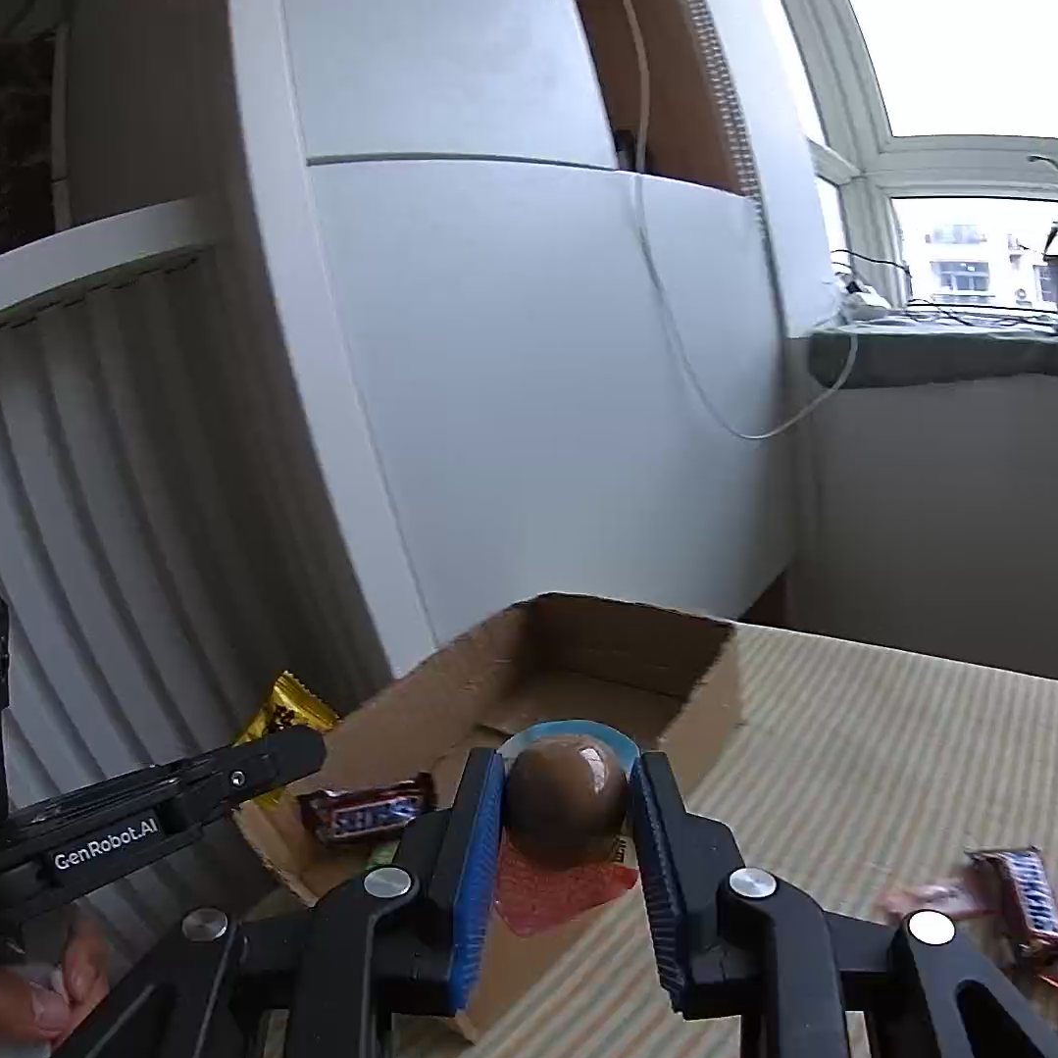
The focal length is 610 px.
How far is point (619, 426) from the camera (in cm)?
49.8
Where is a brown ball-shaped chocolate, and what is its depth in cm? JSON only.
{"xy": [565, 802], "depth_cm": 10.5}
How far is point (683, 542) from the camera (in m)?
0.60
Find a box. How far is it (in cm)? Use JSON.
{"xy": [652, 674], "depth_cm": 39.2}
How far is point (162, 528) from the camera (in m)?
0.35
